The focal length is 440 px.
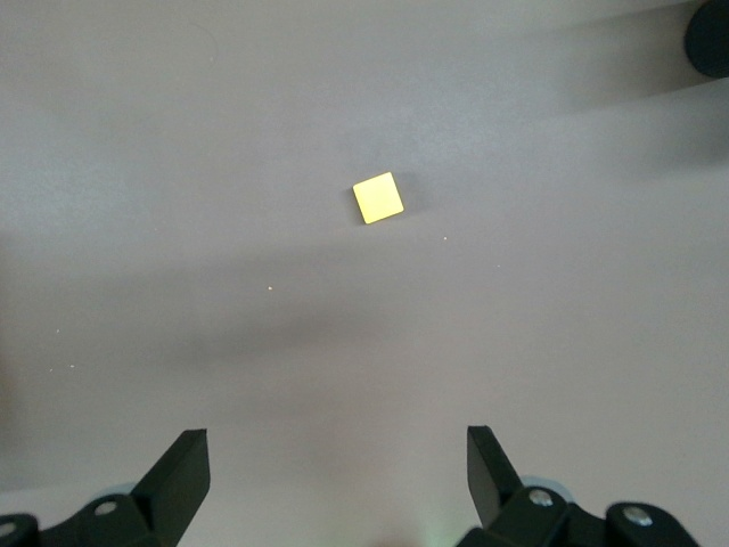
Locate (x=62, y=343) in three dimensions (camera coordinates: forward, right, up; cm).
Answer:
(62.6, -43.8, -9.8)

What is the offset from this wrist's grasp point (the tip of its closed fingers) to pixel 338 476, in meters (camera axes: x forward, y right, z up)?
(0.497, -0.032, -0.243)

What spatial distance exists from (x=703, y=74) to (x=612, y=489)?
0.582m

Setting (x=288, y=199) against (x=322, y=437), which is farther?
(x=322, y=437)

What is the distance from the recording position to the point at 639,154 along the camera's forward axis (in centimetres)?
55.8

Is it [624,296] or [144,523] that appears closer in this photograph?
[144,523]

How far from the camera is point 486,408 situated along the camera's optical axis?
0.633 meters

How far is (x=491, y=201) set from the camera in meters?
0.574

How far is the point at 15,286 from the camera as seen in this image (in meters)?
0.610

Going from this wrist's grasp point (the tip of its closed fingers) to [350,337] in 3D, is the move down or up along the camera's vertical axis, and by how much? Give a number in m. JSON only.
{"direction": "down", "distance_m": 0.027}

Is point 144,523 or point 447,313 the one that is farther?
point 447,313

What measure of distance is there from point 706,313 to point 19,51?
0.961 meters

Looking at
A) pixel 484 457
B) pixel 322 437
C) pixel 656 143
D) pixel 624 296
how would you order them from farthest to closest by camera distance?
pixel 322 437
pixel 624 296
pixel 656 143
pixel 484 457

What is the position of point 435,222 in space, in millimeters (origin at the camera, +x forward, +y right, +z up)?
(582, 90, 69)

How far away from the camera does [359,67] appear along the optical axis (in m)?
0.545

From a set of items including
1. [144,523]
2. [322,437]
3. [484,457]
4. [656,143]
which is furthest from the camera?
[322,437]

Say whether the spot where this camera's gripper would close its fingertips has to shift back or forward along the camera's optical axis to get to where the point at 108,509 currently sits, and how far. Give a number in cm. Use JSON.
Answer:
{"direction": "back", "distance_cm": 6.2}

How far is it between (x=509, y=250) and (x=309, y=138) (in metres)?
0.300

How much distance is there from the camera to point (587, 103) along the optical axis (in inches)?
21.55

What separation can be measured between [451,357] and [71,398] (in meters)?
0.559

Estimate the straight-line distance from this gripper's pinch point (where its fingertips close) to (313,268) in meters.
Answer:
0.443

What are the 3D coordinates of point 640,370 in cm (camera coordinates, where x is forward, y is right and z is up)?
(61.7, 38.6, -13.5)

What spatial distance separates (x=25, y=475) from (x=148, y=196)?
482 mm

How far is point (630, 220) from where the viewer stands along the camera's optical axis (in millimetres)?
576

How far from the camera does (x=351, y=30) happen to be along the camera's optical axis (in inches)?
21.10

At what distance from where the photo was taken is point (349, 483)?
66.2 cm

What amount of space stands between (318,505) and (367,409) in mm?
178
